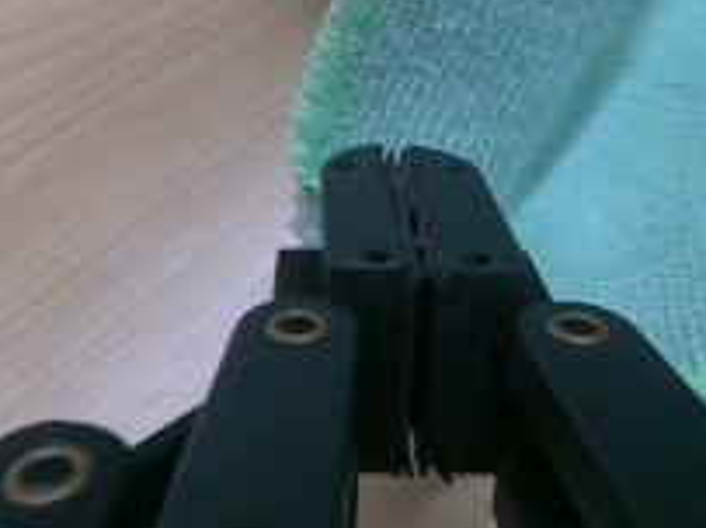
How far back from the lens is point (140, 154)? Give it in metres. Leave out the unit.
0.14

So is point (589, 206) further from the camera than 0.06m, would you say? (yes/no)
yes

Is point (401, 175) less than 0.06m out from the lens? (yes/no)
no

